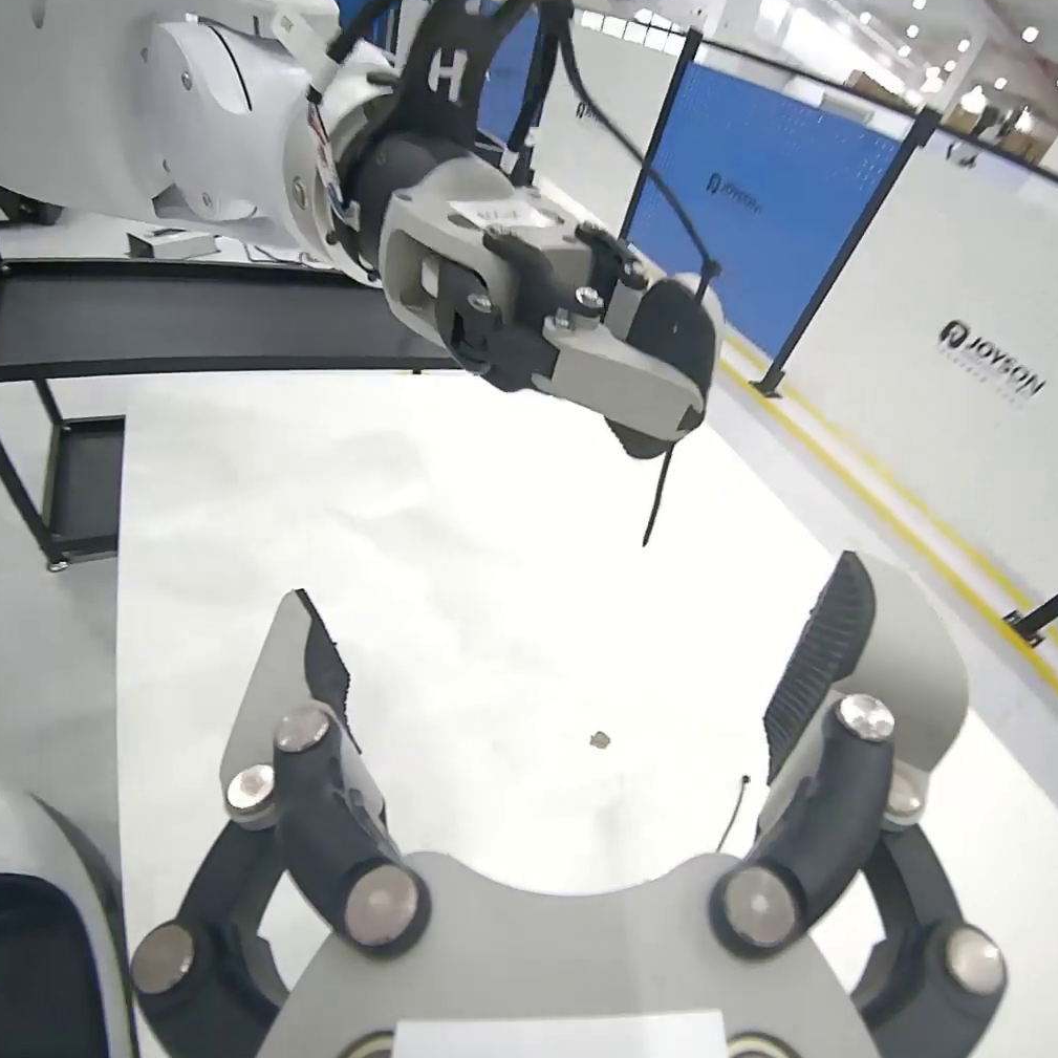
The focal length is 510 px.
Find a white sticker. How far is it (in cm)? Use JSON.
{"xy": [643, 1051], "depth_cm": 4.7}
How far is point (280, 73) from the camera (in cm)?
18.1
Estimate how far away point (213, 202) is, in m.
0.217
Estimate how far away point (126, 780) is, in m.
0.230
